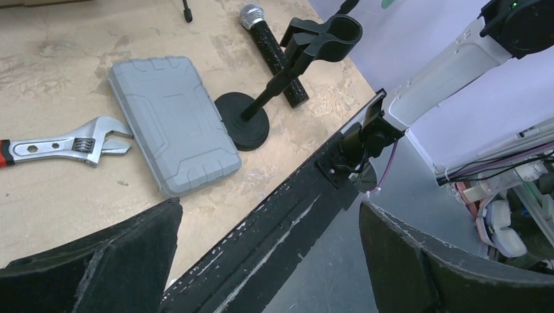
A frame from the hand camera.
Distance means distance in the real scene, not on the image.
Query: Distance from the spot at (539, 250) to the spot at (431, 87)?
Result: 47.5 inches
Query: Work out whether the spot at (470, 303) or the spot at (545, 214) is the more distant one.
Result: the spot at (545, 214)
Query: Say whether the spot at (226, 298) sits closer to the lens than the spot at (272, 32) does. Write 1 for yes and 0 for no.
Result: 1
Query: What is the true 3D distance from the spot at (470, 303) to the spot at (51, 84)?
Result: 18.7 inches
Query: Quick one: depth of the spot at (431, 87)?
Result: 17.6 inches
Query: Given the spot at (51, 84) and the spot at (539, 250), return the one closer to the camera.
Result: the spot at (51, 84)
